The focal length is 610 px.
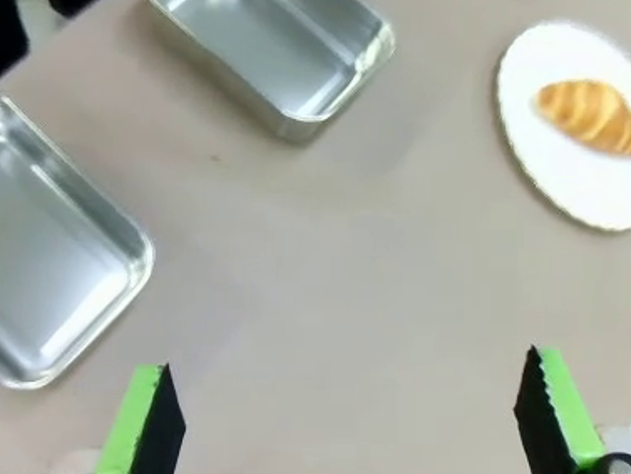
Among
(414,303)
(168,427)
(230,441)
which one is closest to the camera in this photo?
(168,427)

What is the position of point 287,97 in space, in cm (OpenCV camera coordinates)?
(-2.3, -11.2, 48.2)

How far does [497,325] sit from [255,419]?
0.688 feet

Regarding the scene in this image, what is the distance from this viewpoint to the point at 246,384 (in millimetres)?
411

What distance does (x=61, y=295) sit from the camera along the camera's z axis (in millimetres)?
392

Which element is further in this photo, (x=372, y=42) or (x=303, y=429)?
(x=372, y=42)

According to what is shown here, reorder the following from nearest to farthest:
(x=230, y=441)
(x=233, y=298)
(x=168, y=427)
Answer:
(x=168, y=427) → (x=230, y=441) → (x=233, y=298)

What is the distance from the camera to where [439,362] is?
45.4 cm

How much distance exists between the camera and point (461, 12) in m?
0.567

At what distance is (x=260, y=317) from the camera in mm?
427

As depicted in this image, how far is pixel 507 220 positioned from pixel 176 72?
0.305 m

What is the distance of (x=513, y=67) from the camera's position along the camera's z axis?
0.548 meters

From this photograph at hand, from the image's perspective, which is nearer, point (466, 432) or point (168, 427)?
point (168, 427)

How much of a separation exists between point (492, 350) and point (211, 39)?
341 mm

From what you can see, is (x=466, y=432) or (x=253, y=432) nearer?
(x=253, y=432)

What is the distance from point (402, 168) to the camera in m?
0.494

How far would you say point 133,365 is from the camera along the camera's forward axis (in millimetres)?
393

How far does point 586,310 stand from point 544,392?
1.416 feet

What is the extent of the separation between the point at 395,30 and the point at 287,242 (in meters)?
0.233

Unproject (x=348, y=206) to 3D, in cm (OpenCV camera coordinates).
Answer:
(2.6, -2.3, 47.1)

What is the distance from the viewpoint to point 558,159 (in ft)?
1.762

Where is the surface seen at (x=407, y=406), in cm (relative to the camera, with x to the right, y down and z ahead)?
(6.9, 12.6, 43.8)

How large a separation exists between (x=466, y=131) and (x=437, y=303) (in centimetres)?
16.1
